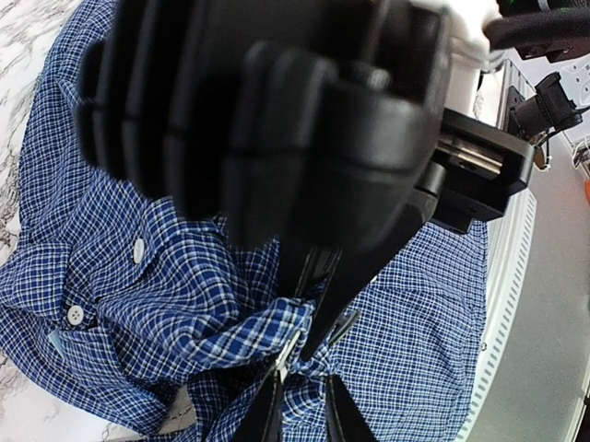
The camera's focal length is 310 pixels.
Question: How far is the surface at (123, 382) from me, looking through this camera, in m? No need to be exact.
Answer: It's about 0.14 meters away.

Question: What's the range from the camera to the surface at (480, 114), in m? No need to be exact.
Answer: Maybe 0.41 meters.

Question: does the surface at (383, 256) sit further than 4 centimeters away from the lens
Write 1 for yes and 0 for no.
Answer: 1

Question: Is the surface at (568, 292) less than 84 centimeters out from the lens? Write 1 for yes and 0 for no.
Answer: 1

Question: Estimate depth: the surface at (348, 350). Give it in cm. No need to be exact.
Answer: I'd estimate 25 centimeters.

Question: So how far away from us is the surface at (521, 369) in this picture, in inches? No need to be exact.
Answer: I'd say 13 inches.

